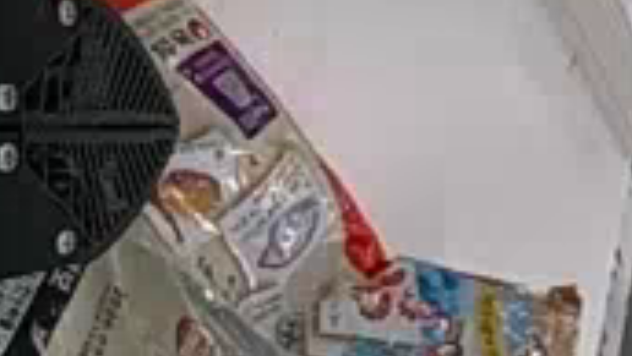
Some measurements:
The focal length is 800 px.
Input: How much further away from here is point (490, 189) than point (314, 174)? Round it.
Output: 5 inches
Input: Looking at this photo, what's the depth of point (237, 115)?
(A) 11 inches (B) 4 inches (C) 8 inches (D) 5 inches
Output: A
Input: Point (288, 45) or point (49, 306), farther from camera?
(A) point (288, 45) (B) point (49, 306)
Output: A
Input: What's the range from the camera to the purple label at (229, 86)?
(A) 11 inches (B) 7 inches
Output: A
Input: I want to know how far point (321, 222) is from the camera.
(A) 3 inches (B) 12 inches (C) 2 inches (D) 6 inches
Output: B
